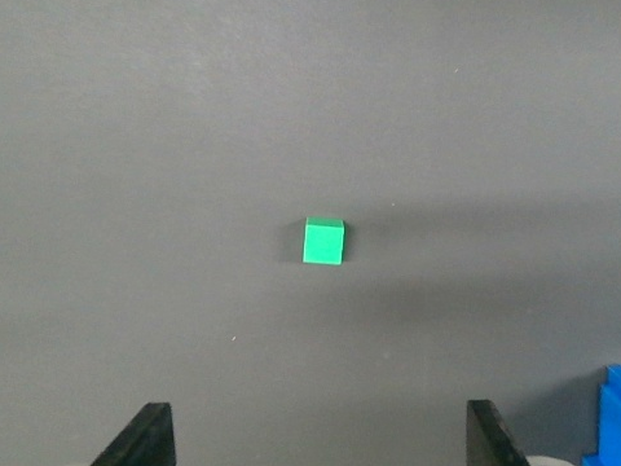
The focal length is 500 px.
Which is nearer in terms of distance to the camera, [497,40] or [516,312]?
[497,40]

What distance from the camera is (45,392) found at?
1.758 ft

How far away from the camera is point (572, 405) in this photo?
529 millimetres

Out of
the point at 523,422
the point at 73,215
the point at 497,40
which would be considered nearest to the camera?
the point at 497,40

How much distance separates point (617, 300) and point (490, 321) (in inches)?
5.42

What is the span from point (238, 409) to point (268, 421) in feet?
0.11

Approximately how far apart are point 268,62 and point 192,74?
0.226ft

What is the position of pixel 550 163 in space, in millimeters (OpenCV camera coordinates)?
(234, -67, 470)

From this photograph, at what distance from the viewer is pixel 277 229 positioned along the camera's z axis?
491 mm

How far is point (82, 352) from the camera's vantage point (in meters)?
0.53

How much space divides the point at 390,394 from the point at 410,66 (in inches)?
13.14

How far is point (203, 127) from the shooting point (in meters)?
0.47

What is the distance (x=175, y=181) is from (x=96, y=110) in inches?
3.61

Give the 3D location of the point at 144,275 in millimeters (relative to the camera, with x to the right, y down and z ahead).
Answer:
(-161, 41, 504)

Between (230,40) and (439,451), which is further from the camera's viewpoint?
(439,451)

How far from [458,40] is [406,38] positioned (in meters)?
0.05

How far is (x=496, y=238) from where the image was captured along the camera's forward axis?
1.602 ft

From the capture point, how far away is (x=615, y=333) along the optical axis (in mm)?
509

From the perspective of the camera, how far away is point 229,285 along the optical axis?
505 millimetres

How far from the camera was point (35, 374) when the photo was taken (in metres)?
0.53

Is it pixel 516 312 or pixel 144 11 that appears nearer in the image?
pixel 144 11

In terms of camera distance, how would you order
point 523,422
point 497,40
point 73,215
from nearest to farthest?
point 497,40
point 73,215
point 523,422

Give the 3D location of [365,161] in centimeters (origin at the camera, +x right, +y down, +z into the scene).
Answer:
(5.3, -6.8, 47.5)
